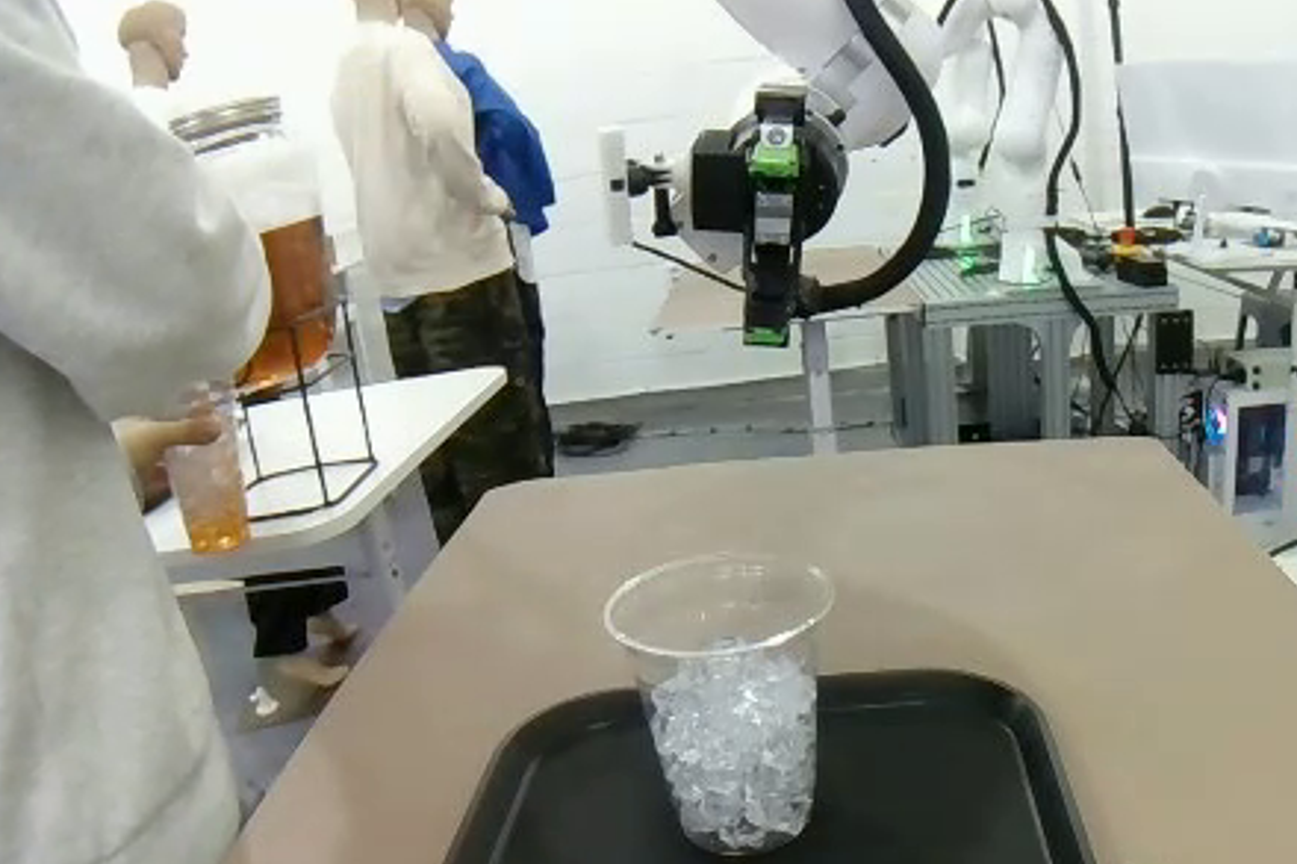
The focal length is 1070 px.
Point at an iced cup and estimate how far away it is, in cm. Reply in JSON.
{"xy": [750, 664], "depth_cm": 39.0}
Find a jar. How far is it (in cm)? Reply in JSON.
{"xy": [269, 178], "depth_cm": 81.6}
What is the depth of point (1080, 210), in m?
2.984
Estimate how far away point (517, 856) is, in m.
0.450
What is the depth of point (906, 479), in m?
0.828
